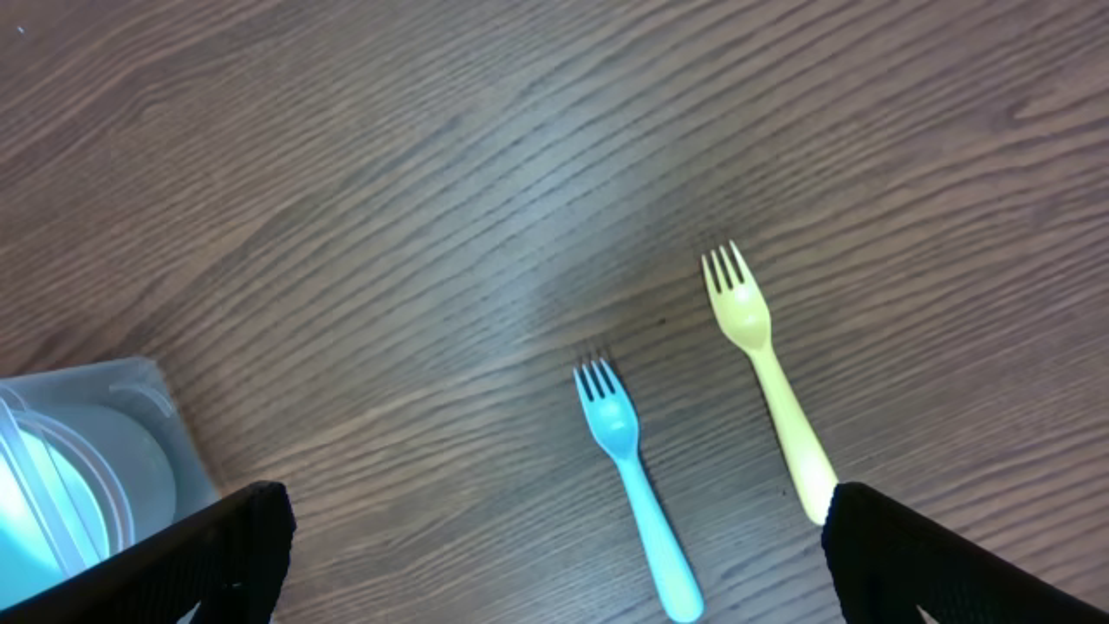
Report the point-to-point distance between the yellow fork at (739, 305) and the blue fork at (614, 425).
Best guess: 3.5 in.
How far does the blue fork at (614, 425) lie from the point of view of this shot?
Roughly 11.6 in.
